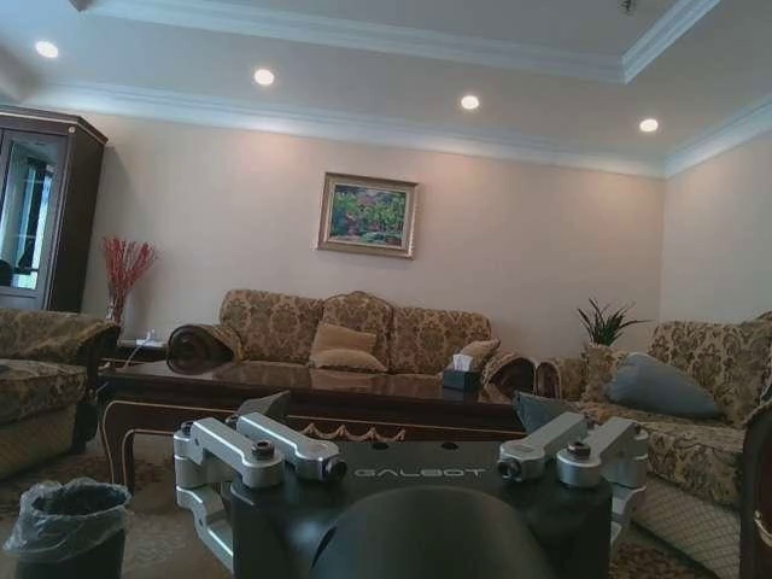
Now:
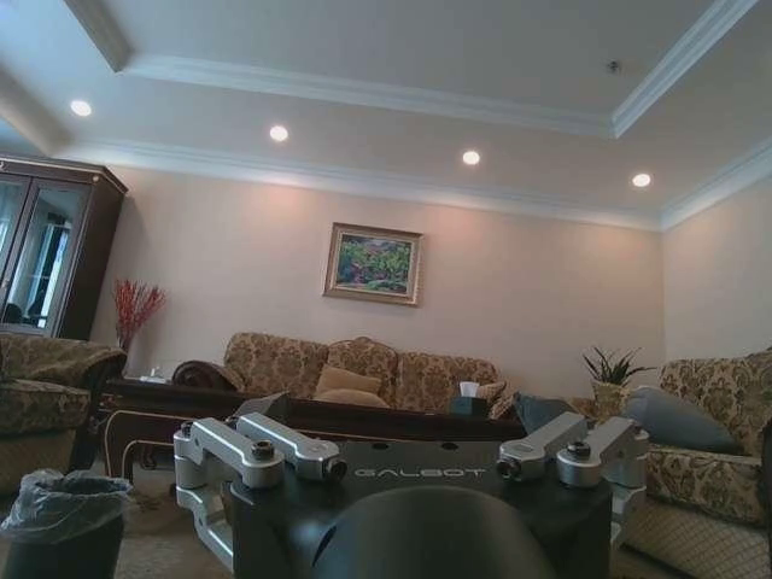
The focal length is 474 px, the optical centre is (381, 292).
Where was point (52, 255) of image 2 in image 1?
[35, 210]
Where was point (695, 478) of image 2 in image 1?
[677, 458]
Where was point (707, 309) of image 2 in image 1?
[704, 262]
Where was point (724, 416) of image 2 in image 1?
[711, 383]
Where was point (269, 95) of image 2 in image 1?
[252, 38]
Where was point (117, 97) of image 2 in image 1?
[85, 38]
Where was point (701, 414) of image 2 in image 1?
[689, 382]
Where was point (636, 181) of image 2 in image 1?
[643, 126]
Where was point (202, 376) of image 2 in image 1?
[197, 341]
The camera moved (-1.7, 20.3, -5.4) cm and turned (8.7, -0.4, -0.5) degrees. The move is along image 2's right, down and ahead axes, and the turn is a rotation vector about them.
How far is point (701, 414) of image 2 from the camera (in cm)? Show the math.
Same point in image 1: (689, 382)
Lens distortion: small
With the camera's turn undone = (689, 382) rotated by (-8.7, 0.4, 0.5) degrees = (706, 463)
Shift in y = 463 - 414 = 49 px
Pixels from centre = 463 - 292 = 171 px
Depth = (focal length * move down - pixels from centre * move ahead) / shift = (474 * 20.3 - 171 * (-5.4)) / 49 = (9622.2 - (-923.4)) / 49 = 10545.6 / 49 = 215.2 cm
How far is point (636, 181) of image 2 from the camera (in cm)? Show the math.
Same point in image 1: (643, 126)
Lens distortion: small
With the camera's turn undone = (643, 126) rotated by (-8.7, 0.4, 0.5) degrees = (638, 205)
Shift in y = 205 - 181 = 24 px
Pixels from centre = 205 - 292 = -87 px
Depth = (focal length * move down - pixels from centre * move ahead) / shift = (474 * 20.3 - (-87) * (-5.4)) / 24 = (9622.2 - 469.8) / 24 = 9152.4 / 24 = 381.3 cm
